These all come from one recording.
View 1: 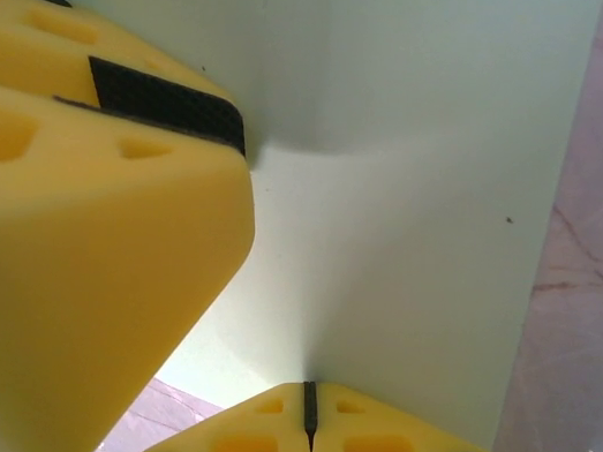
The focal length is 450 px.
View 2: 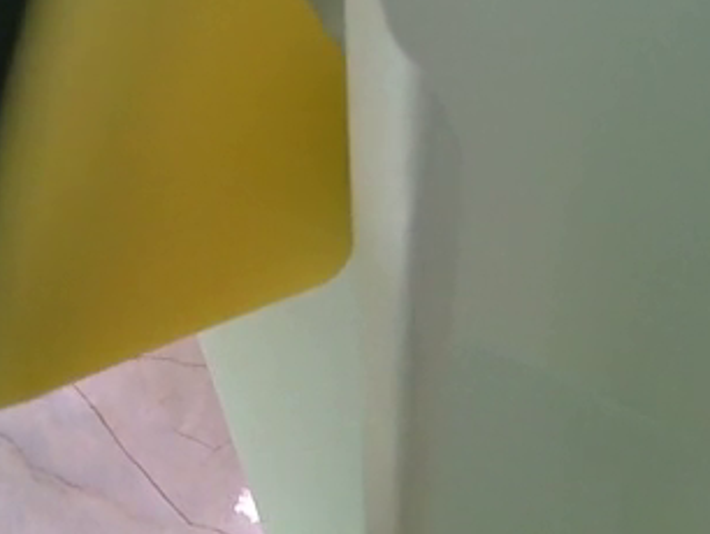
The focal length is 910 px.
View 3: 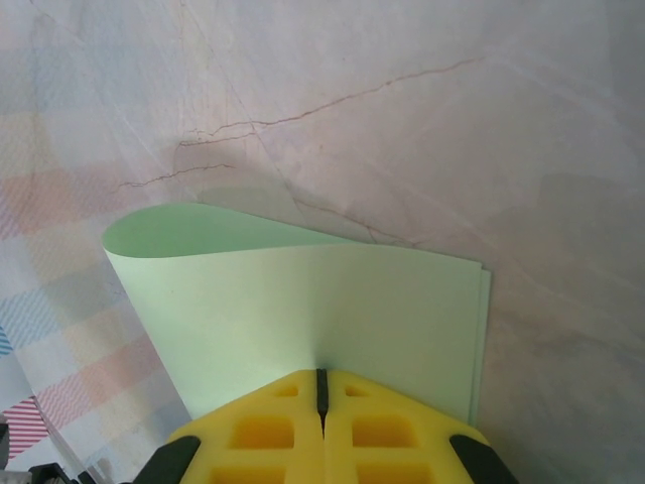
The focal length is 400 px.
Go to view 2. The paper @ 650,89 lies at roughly ninety-eight millimetres from the camera.
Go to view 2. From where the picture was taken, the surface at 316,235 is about seventy-three millimetres away.
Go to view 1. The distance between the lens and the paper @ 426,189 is sixty-one millimetres.
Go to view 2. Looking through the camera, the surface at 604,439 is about one hundred one millimetres away.
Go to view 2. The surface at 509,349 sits one hundred four millimetres from the camera.
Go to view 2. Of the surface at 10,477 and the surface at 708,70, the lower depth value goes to the surface at 708,70.
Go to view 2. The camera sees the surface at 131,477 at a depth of one hundred thirty-seven millimetres.
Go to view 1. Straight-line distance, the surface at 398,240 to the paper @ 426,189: nine millimetres.
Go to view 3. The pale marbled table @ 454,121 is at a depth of fifty-four millimetres.
